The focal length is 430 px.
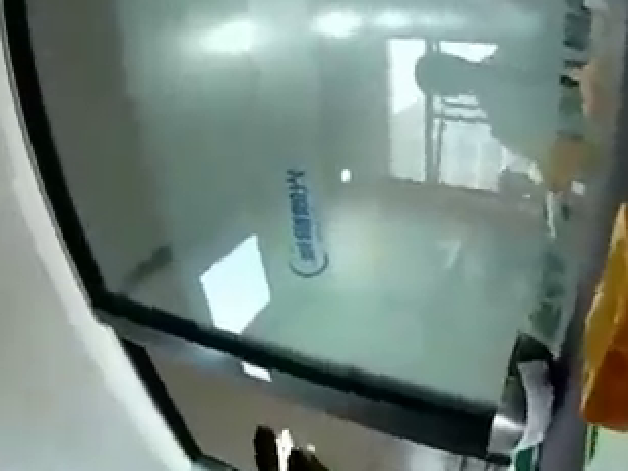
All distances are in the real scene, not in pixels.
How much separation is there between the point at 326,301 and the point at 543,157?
0.560m

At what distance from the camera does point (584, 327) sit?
1.541 feet

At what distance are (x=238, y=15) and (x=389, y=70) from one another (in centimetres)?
30.9

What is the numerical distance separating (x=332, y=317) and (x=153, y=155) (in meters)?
0.596

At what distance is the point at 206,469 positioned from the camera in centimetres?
186.1

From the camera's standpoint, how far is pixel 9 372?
4.147ft

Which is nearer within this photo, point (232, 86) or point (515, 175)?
point (515, 175)

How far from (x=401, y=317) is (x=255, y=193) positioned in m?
0.406

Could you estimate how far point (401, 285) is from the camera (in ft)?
2.747

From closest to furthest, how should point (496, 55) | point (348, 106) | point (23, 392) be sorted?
point (496, 55) → point (348, 106) → point (23, 392)

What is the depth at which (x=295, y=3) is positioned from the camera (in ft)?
2.193

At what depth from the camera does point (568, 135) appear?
21.96 inches

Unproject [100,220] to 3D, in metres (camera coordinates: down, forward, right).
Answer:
(-0.081, 1.268, -0.683)

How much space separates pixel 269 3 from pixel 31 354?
56.47 inches

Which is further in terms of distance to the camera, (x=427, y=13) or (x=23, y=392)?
(x=23, y=392)

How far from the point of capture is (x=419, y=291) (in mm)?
822

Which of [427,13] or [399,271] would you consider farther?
[399,271]

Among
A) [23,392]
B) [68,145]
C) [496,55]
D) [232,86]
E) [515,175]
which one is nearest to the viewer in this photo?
[496,55]

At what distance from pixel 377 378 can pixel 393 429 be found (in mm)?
138

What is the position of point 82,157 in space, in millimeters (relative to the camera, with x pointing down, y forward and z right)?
(-274, 1172, -705)

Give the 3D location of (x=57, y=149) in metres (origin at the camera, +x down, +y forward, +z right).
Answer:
(-0.330, 1.225, -0.840)

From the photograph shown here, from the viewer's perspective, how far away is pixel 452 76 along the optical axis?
61.1cm

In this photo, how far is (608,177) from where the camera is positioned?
1.628 feet
